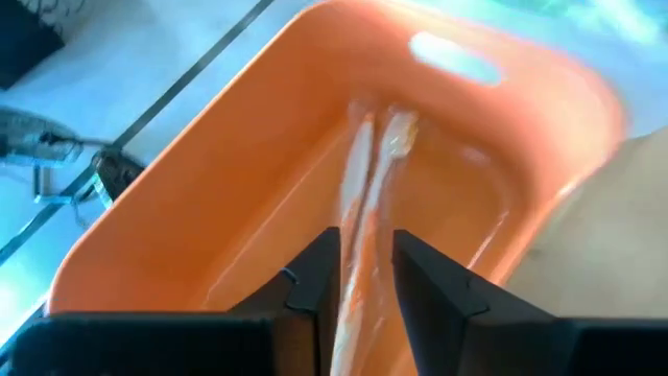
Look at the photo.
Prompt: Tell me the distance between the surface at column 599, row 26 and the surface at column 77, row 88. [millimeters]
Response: Close to 2309 millimetres.

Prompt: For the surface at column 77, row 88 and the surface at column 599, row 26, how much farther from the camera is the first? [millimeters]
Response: 1635 millimetres, approximately.

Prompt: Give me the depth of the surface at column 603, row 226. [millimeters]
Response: Roughly 167 millimetres from the viewpoint.

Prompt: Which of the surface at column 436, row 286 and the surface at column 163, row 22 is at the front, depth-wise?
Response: The closer one is the surface at column 436, row 286.

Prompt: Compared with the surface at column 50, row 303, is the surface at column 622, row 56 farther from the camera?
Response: Yes

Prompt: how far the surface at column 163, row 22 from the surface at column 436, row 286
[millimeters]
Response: Roughly 2274 millimetres in a straight line.

